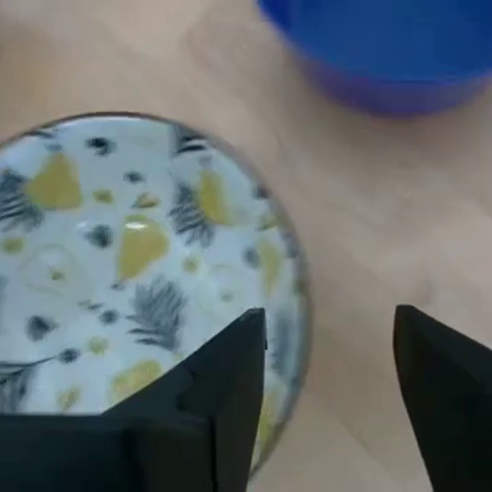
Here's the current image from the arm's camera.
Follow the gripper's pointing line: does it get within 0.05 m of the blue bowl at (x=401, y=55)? Nope
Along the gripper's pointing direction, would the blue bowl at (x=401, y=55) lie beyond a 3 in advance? Yep
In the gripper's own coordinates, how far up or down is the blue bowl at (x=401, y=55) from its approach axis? Up: 0.067 m
